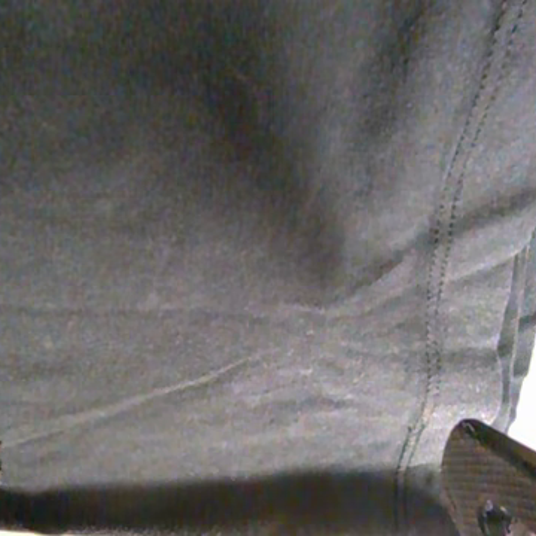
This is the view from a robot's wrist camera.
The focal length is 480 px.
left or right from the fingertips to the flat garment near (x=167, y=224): left
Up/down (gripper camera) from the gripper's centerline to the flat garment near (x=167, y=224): up
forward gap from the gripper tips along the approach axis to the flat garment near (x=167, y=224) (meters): 0.050
